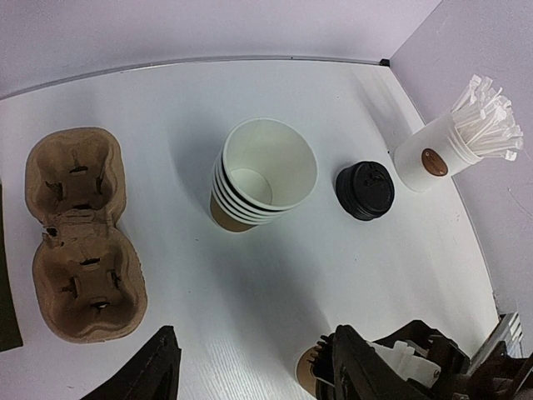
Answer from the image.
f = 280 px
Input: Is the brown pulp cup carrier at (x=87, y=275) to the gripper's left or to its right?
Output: left
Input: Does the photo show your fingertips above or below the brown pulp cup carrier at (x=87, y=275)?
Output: below
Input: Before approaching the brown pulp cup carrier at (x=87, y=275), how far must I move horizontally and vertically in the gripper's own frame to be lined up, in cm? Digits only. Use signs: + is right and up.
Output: [-17.6, -9.4]
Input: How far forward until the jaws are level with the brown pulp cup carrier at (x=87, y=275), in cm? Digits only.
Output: 12.7
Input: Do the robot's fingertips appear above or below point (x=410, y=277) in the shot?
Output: below
